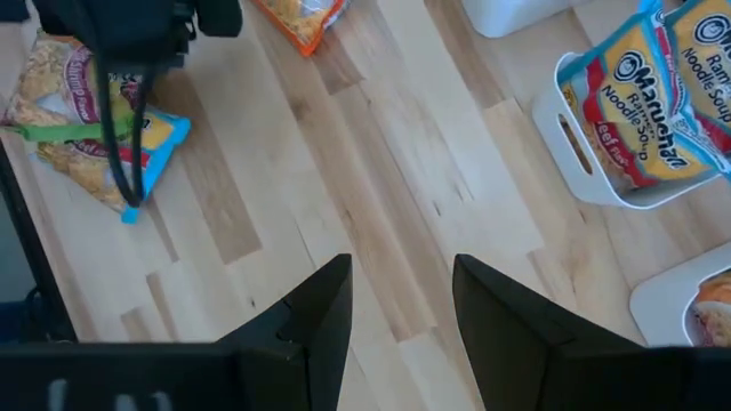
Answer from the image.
Distance of the orange packet at (299, 16) from the lens? Use millimetres. Tell me briefly. Answer: Around 372 mm.
what depth is the spot at pixel (120, 148) at
Use millimetres. Answer in a sentence. Answer: Its depth is about 361 mm.
What's the camera's distance to the spot at pixel (533, 319)? Use millimetres. Tell me briefly. Answer: About 67 mm.
Is the spot at pixel (557, 17) more in the foreground than the spot at pixel (483, 311)? Answer: No
From the camera, how far is the spot at pixel (103, 307)? Use millimetres. Answer in a sentence. Answer: It's 398 mm away.
